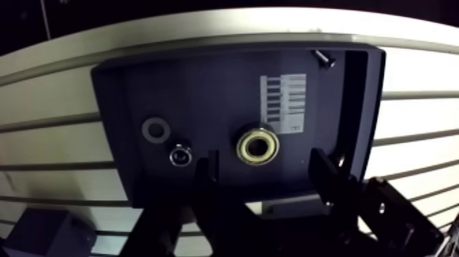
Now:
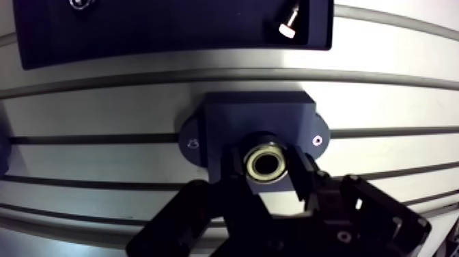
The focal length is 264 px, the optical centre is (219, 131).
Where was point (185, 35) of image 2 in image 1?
[261, 177]
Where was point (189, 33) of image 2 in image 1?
[265, 175]
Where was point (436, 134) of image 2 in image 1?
[427, 197]
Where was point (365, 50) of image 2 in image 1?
[381, 164]
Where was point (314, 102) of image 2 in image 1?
hidden
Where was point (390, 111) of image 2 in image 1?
hidden
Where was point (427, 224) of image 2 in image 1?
on the gripper
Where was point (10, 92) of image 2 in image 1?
[95, 200]
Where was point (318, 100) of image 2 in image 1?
hidden
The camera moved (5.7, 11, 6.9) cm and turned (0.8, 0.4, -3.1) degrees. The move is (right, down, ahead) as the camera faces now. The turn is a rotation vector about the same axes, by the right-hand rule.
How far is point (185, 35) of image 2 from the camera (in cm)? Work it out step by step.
Match in image 1: (261, 177)
Lens distortion: too large to triangulate
Depth ≈ 16.4 cm
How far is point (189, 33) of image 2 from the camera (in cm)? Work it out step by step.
Match in image 1: (265, 175)
Lens distortion: too large to triangulate
Depth ≈ 16.3 cm
